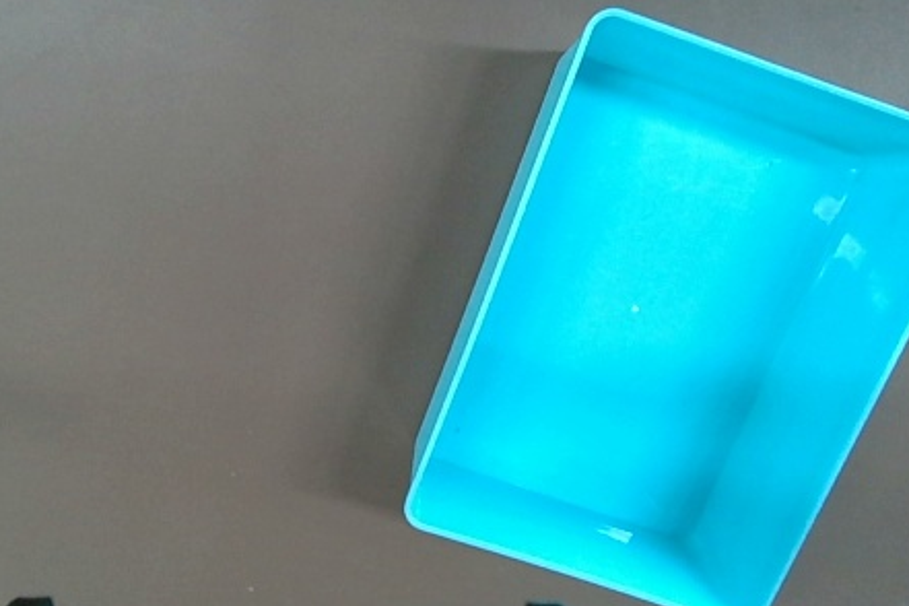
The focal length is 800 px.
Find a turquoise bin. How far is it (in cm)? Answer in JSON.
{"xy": [730, 229], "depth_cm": 54.8}
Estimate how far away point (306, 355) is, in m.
0.581
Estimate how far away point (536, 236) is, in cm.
55.5
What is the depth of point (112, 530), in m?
0.619
